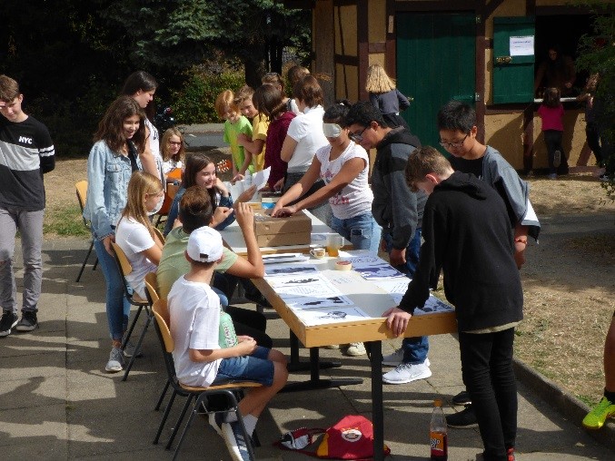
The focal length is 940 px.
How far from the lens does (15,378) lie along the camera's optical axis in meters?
6.41

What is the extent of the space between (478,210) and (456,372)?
6.80 feet

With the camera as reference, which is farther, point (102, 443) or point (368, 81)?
point (368, 81)

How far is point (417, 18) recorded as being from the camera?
12.8 meters

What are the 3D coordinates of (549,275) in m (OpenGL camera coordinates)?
(2.20, -0.41, -8.56)

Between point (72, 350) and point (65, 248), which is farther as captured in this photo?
point (65, 248)

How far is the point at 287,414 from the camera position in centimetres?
569

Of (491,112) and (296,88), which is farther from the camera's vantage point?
(491,112)

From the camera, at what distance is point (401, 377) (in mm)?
6062

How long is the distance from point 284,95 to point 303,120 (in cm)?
128

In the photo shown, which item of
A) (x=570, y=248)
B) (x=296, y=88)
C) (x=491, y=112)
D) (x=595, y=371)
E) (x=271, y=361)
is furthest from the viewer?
(x=491, y=112)

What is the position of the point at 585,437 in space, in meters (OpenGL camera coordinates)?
(1.55, -1.16, -5.25)

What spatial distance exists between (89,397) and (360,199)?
2.25 m

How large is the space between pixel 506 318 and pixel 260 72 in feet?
43.3

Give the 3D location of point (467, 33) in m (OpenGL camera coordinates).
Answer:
(2.21, 2.73, -13.00)

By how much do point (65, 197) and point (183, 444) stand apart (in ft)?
28.9

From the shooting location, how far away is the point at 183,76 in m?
19.8

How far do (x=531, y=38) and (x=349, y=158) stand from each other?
7658 millimetres

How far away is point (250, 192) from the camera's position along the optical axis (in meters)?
6.78

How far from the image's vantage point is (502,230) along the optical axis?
458cm

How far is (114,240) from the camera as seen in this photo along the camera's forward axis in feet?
21.3

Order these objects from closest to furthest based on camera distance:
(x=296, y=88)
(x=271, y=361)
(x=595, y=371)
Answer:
1. (x=271, y=361)
2. (x=595, y=371)
3. (x=296, y=88)

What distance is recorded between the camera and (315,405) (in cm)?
582
